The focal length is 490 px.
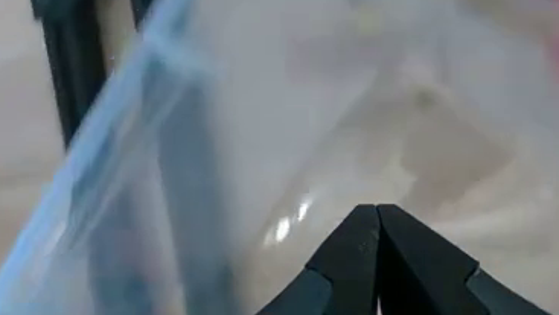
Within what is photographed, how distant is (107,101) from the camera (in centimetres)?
27.9

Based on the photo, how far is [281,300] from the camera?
0.065 m

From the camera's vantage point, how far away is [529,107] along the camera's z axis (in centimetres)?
21.5

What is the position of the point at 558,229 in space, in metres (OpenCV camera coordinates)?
(0.130, 0.034, 0.217)

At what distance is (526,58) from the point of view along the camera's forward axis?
213mm

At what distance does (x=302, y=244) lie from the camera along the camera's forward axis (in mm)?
260

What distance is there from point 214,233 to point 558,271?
0.174 metres

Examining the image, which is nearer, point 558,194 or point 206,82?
point 558,194

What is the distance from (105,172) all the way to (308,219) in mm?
116

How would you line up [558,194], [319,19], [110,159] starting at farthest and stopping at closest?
[110,159] > [319,19] > [558,194]

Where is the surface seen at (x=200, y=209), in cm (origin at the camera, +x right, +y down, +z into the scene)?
(-4.2, 2.8, 27.4)

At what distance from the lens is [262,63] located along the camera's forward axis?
0.839 ft

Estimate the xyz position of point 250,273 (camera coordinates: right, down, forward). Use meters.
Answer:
(-0.015, 0.062, 0.272)

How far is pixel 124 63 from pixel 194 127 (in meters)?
0.051

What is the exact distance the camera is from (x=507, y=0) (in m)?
0.213

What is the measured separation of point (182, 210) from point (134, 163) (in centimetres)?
3.7

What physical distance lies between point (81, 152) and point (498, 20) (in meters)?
0.229

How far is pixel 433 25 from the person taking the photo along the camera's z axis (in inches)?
8.87

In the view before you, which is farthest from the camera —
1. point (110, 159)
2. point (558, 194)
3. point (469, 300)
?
point (110, 159)

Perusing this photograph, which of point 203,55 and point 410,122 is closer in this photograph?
point 410,122

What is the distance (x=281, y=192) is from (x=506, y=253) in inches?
4.56

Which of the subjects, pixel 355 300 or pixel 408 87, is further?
pixel 408 87

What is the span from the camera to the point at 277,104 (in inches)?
10.07
